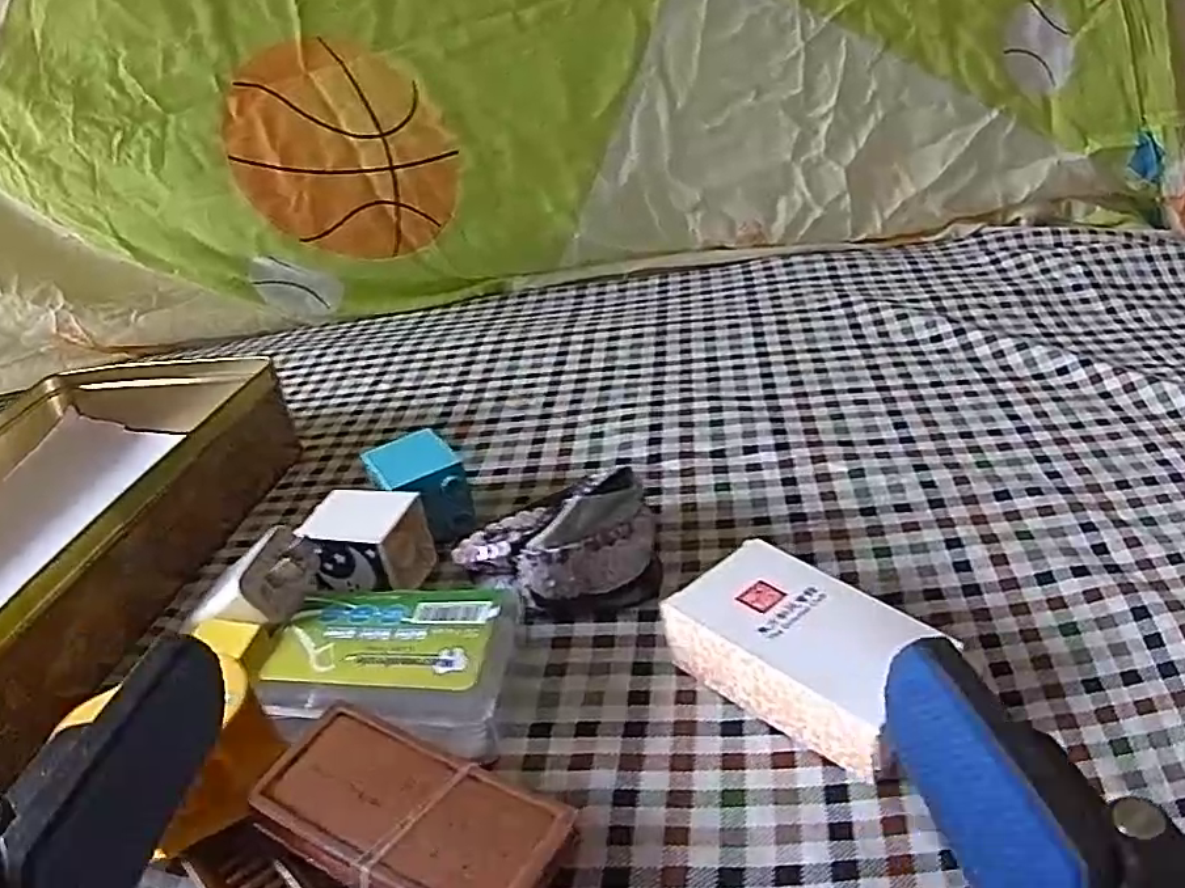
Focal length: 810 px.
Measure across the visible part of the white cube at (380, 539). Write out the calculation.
Physical size: about 4.7 cm
Edge pixels: (305, 542), (433, 538)
Size in pixels = sqrt((433 - 305)^2 + (542 - 538)^2) = 128 px
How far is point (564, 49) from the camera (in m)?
0.464
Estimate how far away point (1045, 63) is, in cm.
44.6
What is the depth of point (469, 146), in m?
0.492
